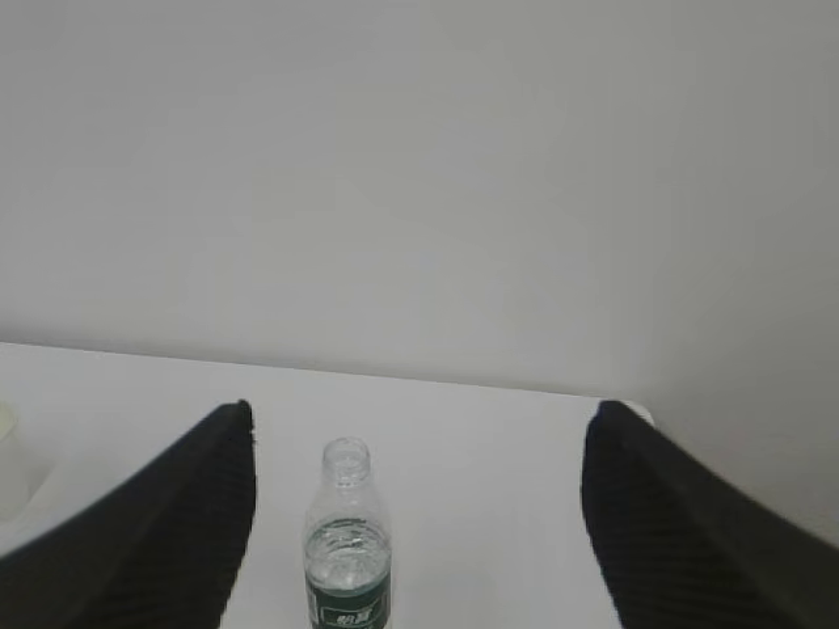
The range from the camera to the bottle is 36.9 cm.
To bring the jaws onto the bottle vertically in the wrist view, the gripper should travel 21.1 cm down.
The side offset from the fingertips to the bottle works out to 3.6 cm to the left.
